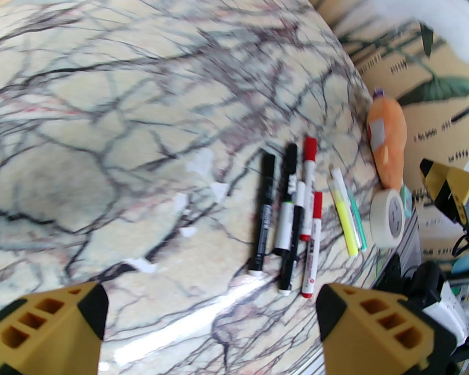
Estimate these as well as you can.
Would a leftward swipe starting at the slim black marker seen at (268, 167), as seen by the camera, head toward the yellow marker seen at (347, 225)?
No.

Panning a tight window horizontally from the slim black marker seen at (268, 167) toward the yellow marker seen at (347, 225): is that a pan to the left or right?
Right.

